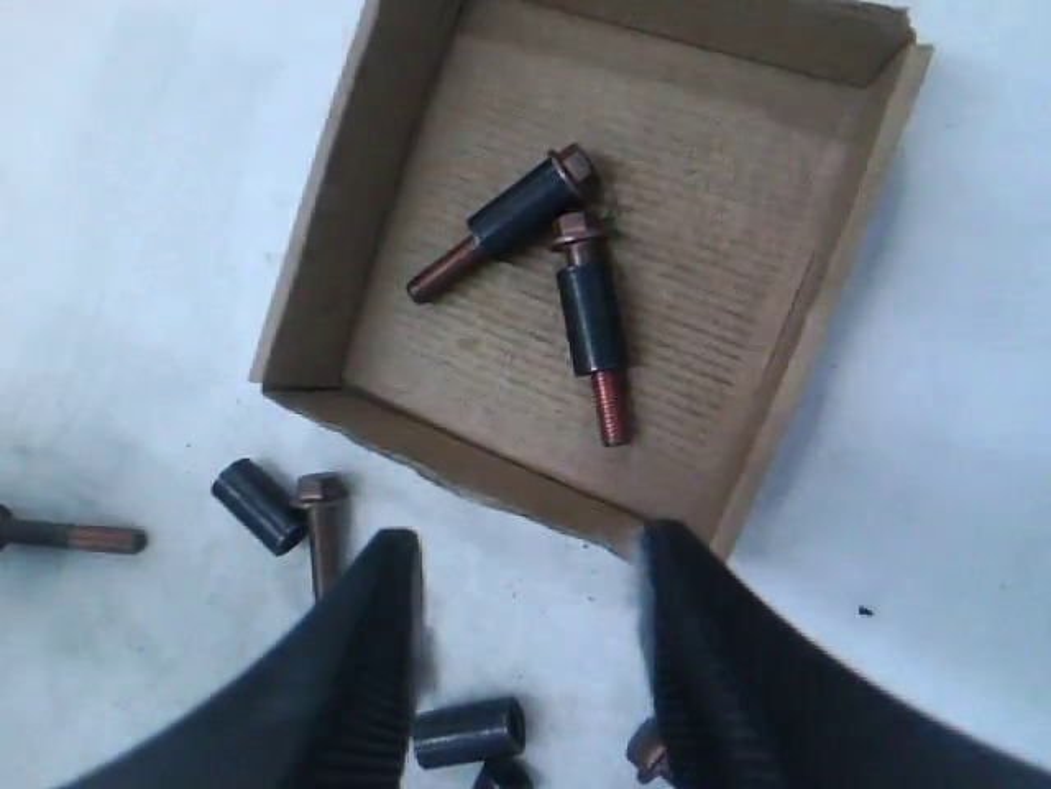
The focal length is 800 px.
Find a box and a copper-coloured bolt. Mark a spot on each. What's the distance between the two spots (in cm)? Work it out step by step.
Box: pixel (739, 122), depth ≈ 25.3 cm
Copper-coloured bolt: pixel (560, 184), depth ≈ 25.0 cm
Gap across the image ≈ 6.0 cm
Depth gap = 25.3 - 25.0 = 0.3 cm
Distance = √(gap across the image² + depth gap²) = √(6.0² + 0.3²) = 6.0 cm
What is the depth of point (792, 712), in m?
0.070
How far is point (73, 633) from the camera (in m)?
0.323
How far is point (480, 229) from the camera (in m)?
0.259
